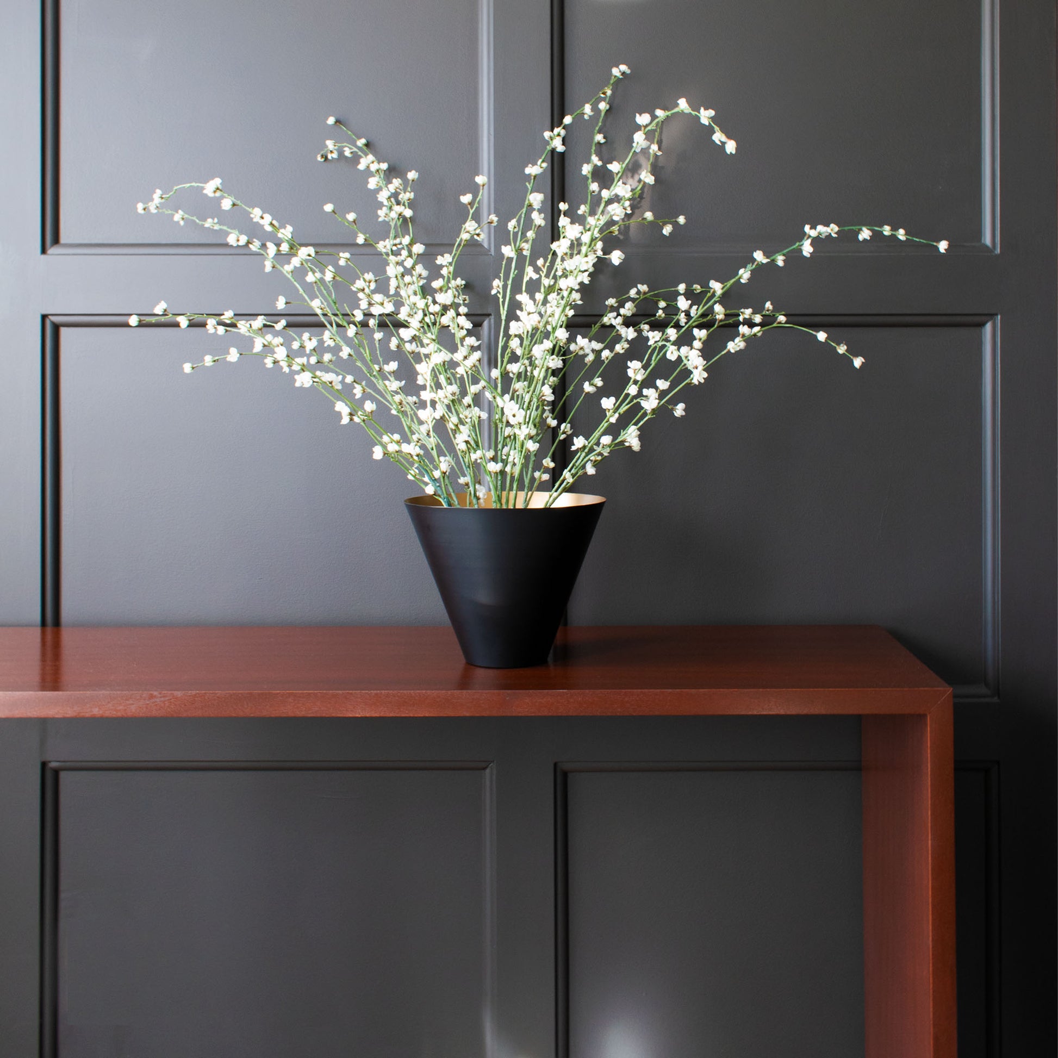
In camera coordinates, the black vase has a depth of 5 feet.
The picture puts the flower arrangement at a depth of 5 feet.
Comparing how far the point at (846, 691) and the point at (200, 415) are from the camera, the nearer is the point at (846, 691).
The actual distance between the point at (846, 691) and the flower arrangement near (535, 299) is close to 2 feet.
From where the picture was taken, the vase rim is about 5 feet away.
